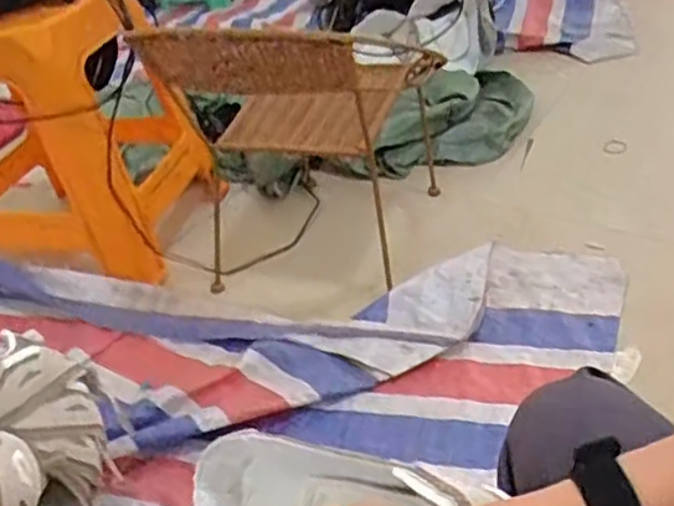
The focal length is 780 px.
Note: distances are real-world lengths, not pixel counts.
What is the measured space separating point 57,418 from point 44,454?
4.0cm

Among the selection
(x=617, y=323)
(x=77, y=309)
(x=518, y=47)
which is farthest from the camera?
(x=518, y=47)

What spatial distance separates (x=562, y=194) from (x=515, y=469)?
1.04m

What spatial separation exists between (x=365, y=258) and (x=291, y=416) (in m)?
0.35

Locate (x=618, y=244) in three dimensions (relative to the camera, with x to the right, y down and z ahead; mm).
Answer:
(498, -14, 1326)

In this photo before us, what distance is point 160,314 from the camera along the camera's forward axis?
1.35 m

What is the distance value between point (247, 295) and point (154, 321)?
154mm

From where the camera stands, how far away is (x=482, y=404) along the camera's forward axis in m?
1.08

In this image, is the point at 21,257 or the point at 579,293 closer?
the point at 579,293

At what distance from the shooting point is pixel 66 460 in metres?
0.90

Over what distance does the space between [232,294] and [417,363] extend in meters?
0.38

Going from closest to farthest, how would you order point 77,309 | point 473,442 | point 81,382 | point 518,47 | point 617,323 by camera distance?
point 81,382 < point 473,442 < point 617,323 < point 77,309 < point 518,47

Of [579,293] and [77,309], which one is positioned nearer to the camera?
[579,293]

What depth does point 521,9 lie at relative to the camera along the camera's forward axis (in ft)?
6.55

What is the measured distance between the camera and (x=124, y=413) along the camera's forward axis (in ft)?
3.59

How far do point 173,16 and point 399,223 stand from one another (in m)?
1.34

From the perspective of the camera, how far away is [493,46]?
181.3 cm

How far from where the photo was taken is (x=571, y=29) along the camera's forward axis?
2.01m

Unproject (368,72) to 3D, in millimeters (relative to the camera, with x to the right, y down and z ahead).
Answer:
(54, -298, 1284)

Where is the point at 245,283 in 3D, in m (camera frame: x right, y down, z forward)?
(-0.155, 0.052, 1.392)

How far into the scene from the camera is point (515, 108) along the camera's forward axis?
5.548 feet

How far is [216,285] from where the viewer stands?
4.561ft
